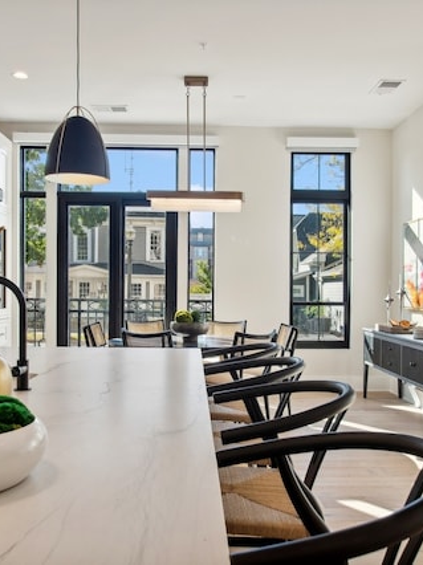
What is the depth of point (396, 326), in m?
4.984
